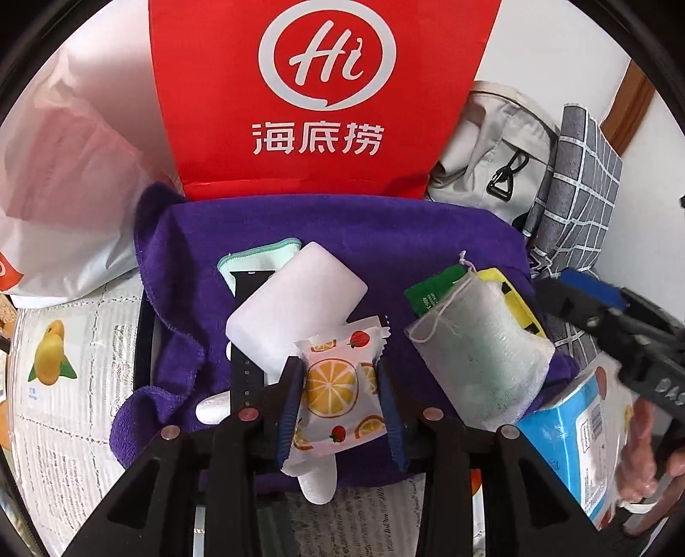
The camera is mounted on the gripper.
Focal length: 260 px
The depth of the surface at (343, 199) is 21.3 centimetres.
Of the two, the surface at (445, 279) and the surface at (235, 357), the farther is the surface at (445, 279).
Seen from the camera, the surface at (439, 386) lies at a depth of 18.0 centimetres.
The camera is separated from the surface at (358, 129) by 16.3 centimetres.
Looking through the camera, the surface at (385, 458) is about 14.3 centimetres away.
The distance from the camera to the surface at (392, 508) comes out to 13.6 centimetres.
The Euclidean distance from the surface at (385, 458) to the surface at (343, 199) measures 20.0 centimetres.
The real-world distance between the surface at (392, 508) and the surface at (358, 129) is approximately 27.0 centimetres.
